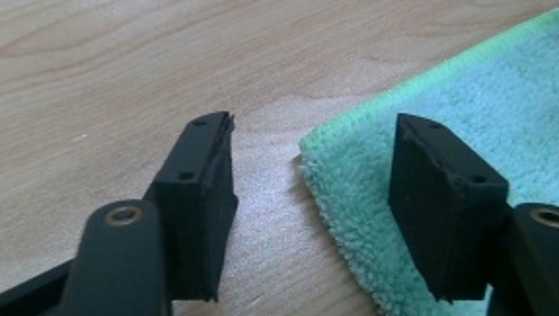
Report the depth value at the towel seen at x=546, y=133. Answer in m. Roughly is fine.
It's roughly 0.12 meters from the lens.
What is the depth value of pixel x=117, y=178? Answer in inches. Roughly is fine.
It's 4 inches away.
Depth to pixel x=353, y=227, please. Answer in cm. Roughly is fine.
About 10 centimeters.
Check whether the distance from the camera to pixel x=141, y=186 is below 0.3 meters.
yes
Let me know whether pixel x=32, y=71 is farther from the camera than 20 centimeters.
no
